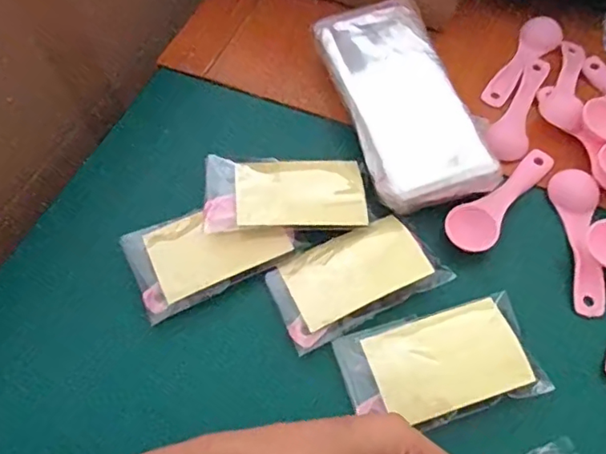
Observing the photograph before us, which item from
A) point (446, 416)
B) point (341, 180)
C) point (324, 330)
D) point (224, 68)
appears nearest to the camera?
point (446, 416)

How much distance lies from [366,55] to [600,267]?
23.1cm

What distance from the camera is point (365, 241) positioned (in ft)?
1.280

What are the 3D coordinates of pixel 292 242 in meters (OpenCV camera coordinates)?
(-0.007, 0.011, 0.390)

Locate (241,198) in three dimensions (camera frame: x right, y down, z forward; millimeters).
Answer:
(-42, -19, 384)

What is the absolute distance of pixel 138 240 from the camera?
388 millimetres

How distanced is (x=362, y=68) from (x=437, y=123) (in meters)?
0.076

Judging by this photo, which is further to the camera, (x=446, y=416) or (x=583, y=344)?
(x=583, y=344)

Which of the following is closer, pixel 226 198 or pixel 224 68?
pixel 226 198

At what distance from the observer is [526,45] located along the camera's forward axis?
487 millimetres

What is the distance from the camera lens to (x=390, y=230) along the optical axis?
1.282ft

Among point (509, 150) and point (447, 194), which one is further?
point (509, 150)

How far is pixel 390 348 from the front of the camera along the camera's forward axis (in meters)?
0.350

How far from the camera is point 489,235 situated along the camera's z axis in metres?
0.384

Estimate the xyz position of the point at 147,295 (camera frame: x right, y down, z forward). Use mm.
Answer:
(-104, 46, 373)

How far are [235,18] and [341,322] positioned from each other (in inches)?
12.34

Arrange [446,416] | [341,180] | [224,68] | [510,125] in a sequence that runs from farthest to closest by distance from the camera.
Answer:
[224,68] > [510,125] > [341,180] > [446,416]

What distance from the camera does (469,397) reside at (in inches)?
12.93

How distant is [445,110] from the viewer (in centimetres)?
41.3

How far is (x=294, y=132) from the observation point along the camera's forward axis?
45.6 centimetres

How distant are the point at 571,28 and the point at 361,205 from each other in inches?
10.79

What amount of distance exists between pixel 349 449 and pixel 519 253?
0.682ft

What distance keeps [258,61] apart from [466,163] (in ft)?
0.694
